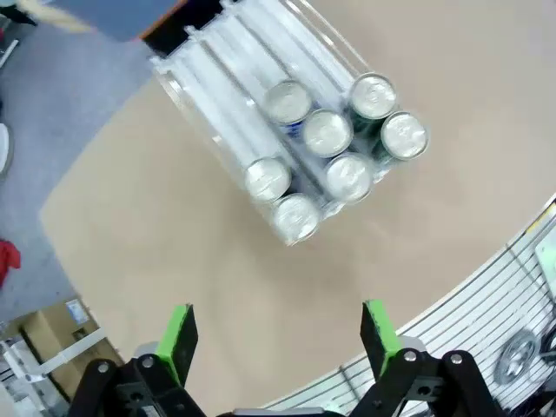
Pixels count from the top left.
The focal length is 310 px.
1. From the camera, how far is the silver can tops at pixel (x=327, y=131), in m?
0.31 meters
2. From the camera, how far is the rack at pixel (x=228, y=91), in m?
0.46 meters
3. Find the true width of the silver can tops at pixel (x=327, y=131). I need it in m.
0.05 meters
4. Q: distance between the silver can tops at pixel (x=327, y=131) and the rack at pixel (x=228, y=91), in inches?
9 inches
